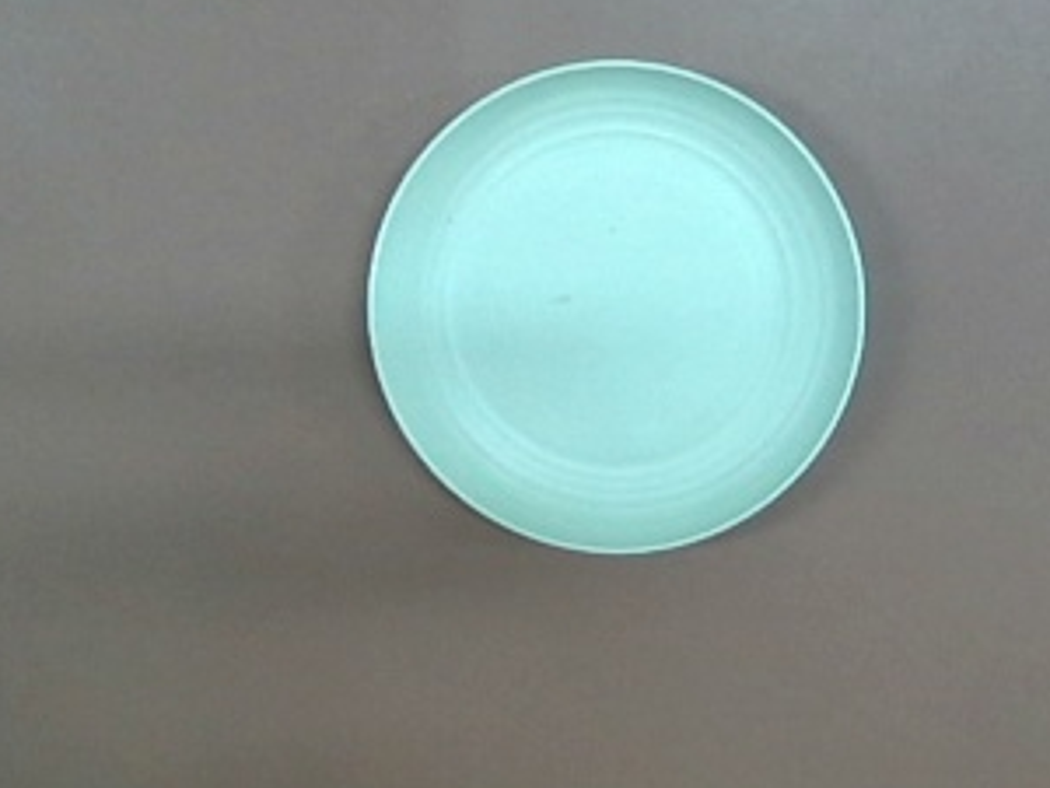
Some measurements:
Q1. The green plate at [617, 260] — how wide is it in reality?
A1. It measures about 0.225 m.

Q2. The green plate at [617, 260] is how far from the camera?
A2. It's roughly 0.626 m from the lens.

